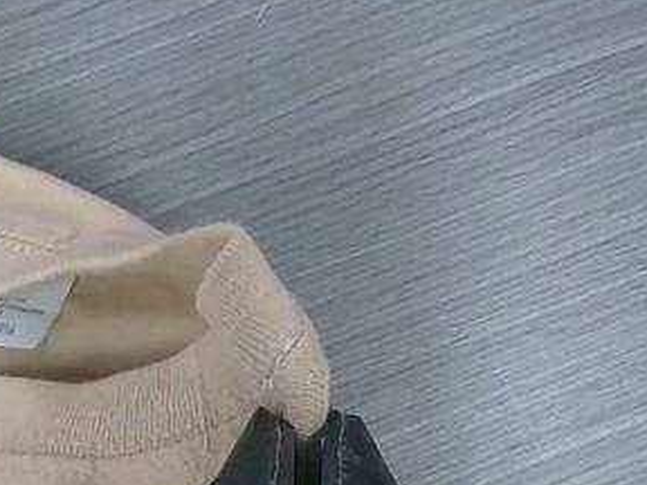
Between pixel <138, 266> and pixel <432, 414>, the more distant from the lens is pixel <432, 414>.
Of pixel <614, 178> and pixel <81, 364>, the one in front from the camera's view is pixel <81, 364>.
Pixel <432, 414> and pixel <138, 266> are 0.099 metres apart.
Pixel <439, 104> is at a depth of 0.263 metres.
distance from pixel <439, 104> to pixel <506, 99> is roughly 0.020 metres
